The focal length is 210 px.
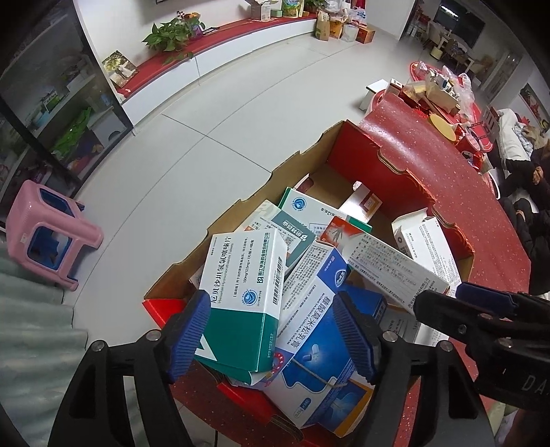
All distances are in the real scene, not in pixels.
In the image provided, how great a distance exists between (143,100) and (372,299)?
1.408 meters

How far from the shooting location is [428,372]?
54 mm

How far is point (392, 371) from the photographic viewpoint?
5.3 cm

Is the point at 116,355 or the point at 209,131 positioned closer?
the point at 116,355

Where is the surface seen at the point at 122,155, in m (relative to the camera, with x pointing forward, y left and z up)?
(0.996, 0.939, 0.479)

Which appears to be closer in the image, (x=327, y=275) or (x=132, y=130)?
(x=327, y=275)

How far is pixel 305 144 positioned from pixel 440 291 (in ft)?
3.351

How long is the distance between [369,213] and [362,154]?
76 mm

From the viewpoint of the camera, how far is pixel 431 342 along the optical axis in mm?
124

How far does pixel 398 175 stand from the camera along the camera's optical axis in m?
0.214

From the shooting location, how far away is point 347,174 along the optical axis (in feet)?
0.918

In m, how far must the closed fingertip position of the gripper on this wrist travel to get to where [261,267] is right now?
0.020

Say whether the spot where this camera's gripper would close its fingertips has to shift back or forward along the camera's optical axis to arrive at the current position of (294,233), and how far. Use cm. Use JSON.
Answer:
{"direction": "forward", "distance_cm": 6.1}

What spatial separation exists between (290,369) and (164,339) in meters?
0.125

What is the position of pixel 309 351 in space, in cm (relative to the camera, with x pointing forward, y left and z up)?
(15.5, -3.0, -10.0)

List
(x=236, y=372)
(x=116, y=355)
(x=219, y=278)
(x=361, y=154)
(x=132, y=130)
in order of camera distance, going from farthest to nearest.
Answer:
(x=132, y=130) > (x=361, y=154) > (x=219, y=278) > (x=236, y=372) > (x=116, y=355)

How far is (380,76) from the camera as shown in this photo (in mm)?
1331

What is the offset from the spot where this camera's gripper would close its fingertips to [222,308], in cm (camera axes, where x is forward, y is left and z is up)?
(0.7, 3.6, -1.8)

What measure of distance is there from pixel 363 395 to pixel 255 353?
0.339 feet

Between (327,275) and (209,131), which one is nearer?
(327,275)

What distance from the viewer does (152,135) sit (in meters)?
1.035

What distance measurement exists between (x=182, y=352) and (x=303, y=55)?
2.090 meters

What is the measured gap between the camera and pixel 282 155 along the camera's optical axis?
979 millimetres

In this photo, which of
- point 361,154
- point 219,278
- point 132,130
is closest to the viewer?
point 219,278

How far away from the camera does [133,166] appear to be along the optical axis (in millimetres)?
965

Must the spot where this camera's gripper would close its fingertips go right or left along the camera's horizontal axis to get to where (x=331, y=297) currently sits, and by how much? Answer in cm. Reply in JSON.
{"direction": "right", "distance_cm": 5.0}

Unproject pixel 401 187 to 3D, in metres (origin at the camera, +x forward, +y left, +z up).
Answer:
(0.220, -0.157, 0.055)
